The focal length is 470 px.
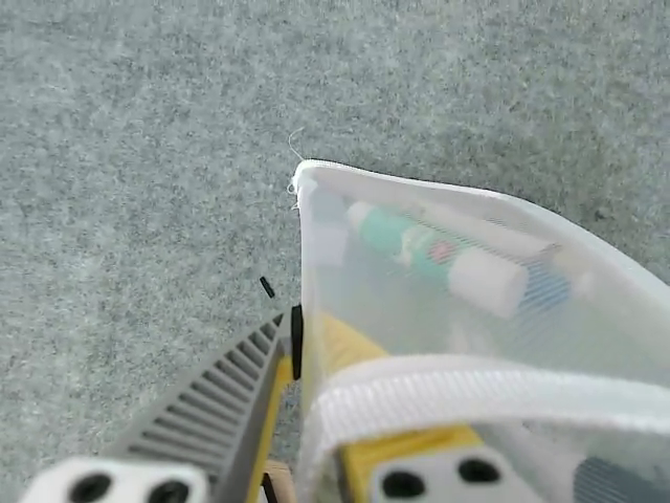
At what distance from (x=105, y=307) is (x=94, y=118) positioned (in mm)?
98

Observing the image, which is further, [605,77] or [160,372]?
[605,77]

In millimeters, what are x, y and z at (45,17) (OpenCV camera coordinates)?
(-141, -116, 240)

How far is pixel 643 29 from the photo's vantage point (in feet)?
0.950

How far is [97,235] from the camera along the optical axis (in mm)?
250

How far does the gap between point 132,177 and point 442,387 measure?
0.210 metres

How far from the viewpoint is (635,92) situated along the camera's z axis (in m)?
0.291

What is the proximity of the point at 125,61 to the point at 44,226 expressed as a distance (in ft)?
0.311

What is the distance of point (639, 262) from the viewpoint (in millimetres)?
297

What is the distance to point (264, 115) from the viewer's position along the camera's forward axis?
0.850 ft

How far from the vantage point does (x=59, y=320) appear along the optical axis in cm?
24.9

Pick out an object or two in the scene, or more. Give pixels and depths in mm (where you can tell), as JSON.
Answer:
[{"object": "green-and-white stick", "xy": [419, 246], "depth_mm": 249}, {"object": "pouch", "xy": [471, 313]}]

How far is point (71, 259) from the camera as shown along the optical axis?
0.248 meters

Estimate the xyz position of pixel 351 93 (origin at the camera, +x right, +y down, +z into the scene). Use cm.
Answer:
(1.5, -8.5, 26.5)

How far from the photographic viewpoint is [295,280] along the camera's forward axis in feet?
0.876

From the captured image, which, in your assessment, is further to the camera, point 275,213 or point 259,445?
point 275,213

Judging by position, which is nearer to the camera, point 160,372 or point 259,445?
point 259,445
